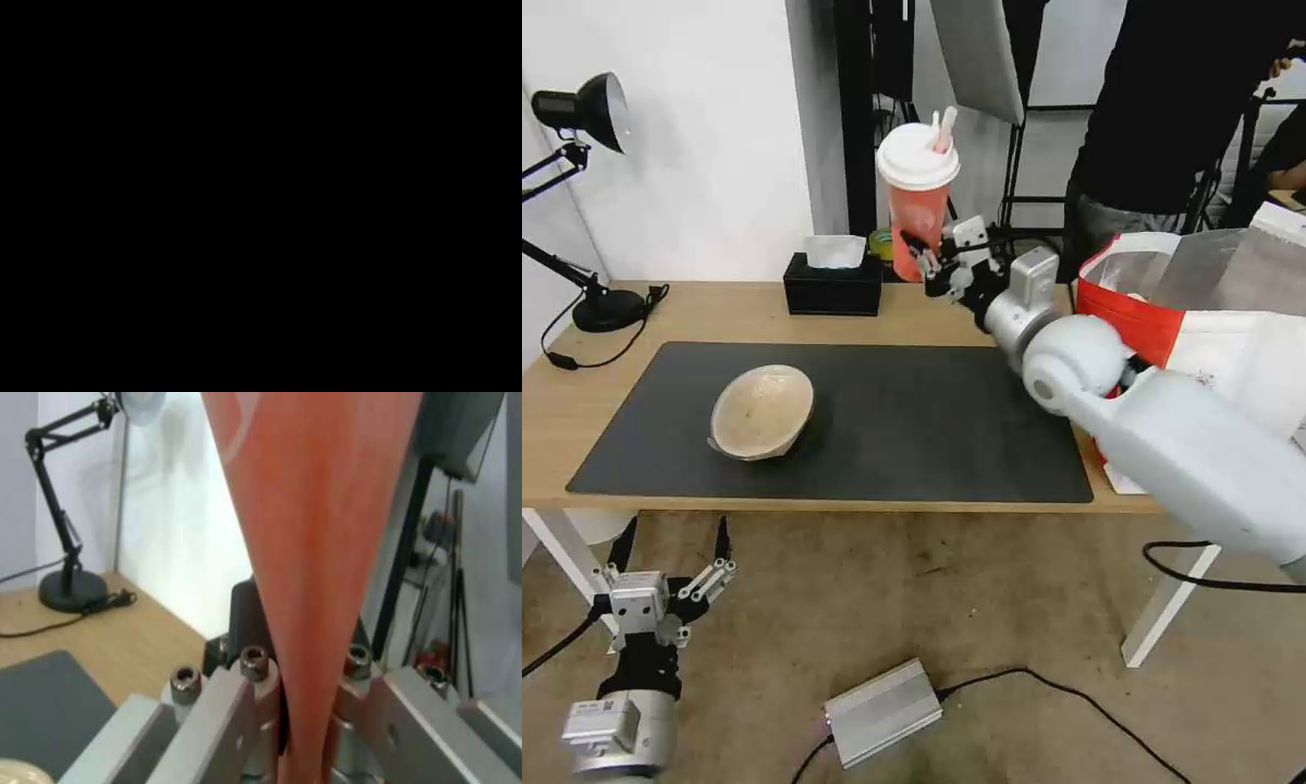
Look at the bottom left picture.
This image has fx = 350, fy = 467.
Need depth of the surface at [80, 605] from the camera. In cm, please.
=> Approximately 74.1 centimeters.
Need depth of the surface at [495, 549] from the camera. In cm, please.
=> Approximately 217.3 centimeters.
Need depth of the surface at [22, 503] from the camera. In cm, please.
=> Approximately 107.6 centimeters.
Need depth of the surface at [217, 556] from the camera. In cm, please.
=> Approximately 75.8 centimeters.
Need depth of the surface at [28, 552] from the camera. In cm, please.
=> Approximately 113.9 centimeters.
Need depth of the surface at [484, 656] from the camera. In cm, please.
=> Approximately 228.0 centimeters.
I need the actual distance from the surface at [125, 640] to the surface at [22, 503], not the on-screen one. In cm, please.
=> Approximately 65.8 centimeters.
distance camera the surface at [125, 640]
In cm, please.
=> Approximately 72.2 centimeters.
